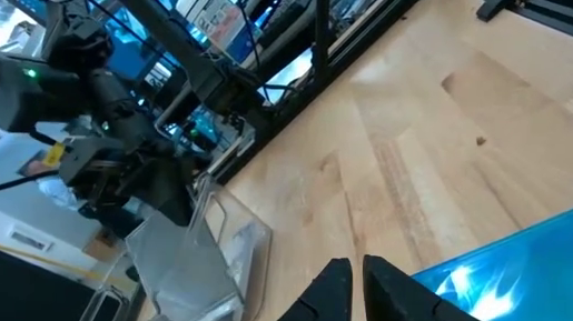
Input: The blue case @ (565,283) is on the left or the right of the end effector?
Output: In the photo, the blue case @ (565,283) is found to the right of the gripper.
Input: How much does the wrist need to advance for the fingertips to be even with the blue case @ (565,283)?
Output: In the gripper's forward direction, the gap from the tips to the blue case @ (565,283) measures 0.050 m.
